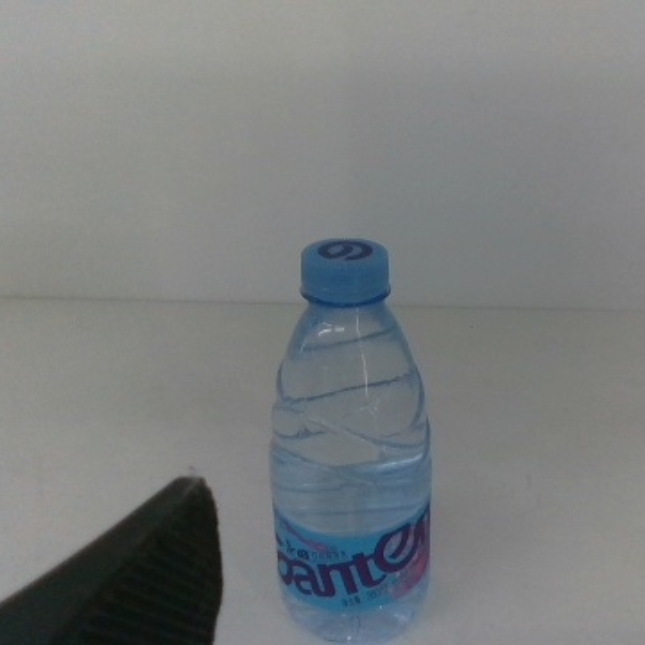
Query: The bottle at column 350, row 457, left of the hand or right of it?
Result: Left, I think.
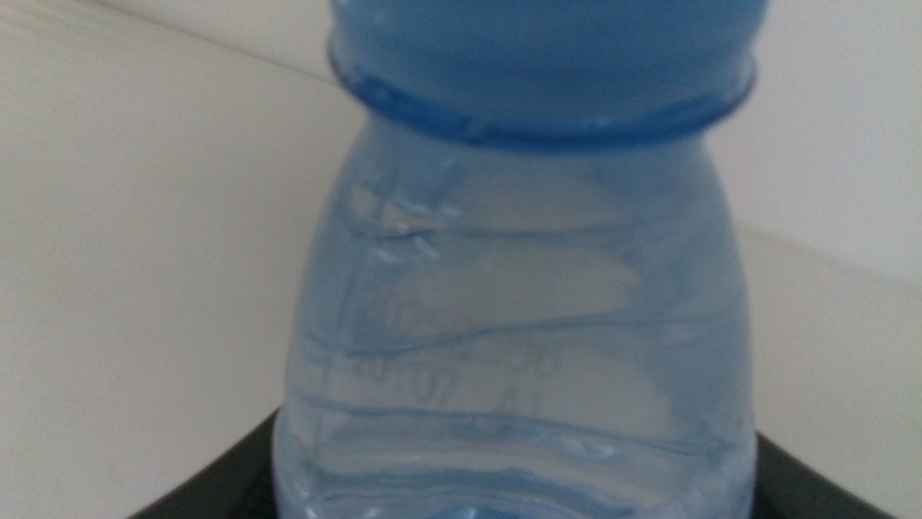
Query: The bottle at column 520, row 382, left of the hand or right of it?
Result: Right, I think.
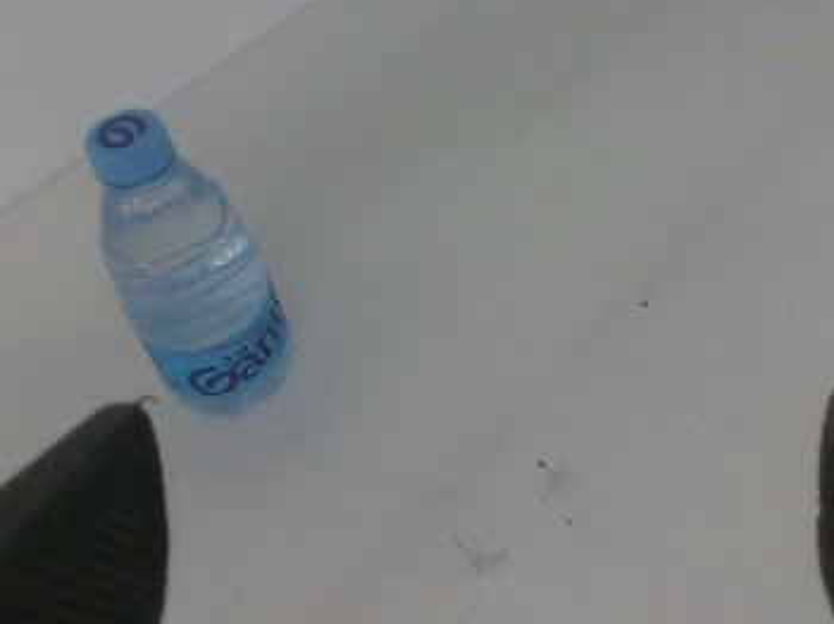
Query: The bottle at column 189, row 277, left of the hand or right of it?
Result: Left, I think.
